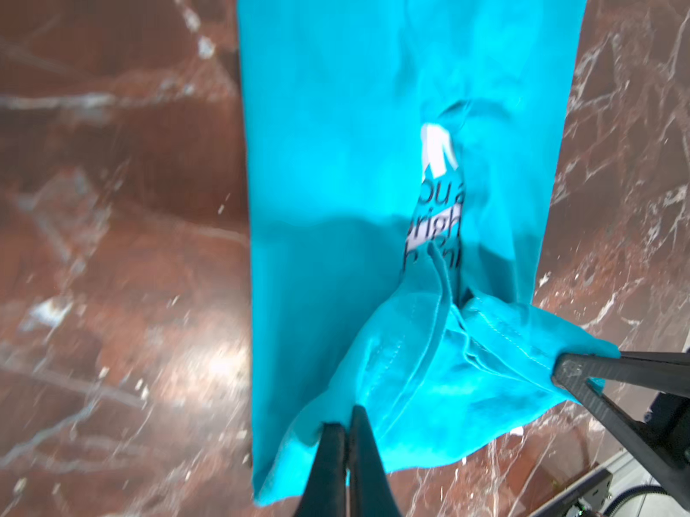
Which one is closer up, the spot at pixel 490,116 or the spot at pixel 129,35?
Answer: The spot at pixel 129,35
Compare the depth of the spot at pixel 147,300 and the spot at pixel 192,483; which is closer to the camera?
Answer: The spot at pixel 147,300
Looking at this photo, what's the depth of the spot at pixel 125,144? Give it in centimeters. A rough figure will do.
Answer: Approximately 12cm
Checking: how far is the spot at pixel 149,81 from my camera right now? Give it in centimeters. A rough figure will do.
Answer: Approximately 12cm
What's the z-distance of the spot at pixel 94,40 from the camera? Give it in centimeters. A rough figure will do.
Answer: Approximately 11cm
